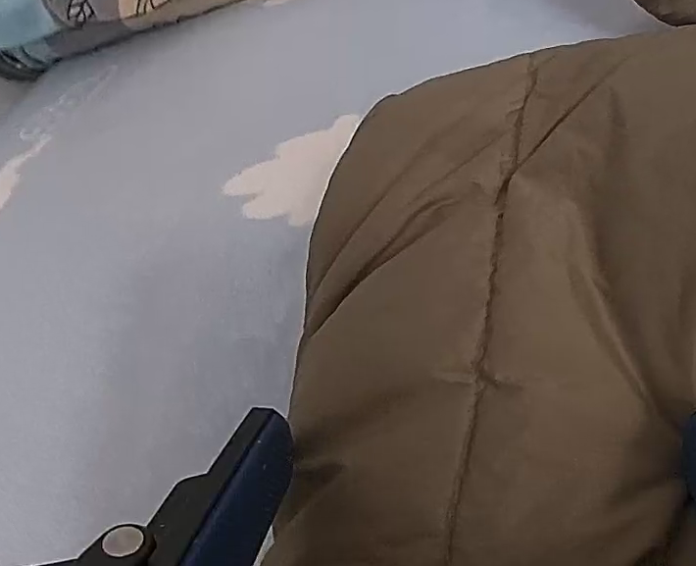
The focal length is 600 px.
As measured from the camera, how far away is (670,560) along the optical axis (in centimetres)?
8.6

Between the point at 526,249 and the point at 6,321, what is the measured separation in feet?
1.122

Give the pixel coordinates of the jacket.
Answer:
(690, 286)

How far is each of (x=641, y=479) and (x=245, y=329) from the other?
0.583 feet

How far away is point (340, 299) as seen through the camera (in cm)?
15.5

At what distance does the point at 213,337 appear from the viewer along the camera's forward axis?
0.823 feet

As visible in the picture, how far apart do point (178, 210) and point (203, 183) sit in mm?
21

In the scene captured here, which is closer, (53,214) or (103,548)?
(103,548)

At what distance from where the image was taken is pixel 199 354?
0.814 feet

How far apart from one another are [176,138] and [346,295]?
0.288 m

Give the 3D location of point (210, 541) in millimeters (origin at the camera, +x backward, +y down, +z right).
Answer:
(-84, 39, -22)

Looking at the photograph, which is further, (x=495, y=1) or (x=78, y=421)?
(x=495, y=1)

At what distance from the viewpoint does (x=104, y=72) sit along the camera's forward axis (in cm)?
59.6

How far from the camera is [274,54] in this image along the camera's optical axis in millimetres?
427

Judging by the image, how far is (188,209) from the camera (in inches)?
12.88

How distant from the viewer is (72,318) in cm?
31.1

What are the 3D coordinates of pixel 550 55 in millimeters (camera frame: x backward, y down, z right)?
(-167, -70, 60)

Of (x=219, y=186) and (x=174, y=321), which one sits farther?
(x=219, y=186)
